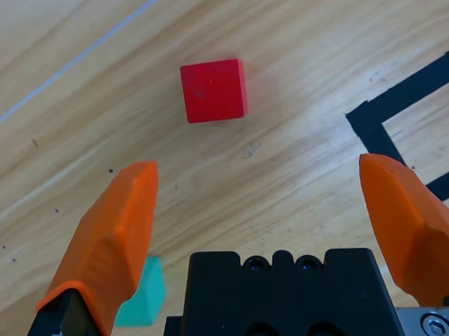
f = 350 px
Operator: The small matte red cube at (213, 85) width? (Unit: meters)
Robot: 0.041
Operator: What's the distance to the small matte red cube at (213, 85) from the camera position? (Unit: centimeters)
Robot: 23.6
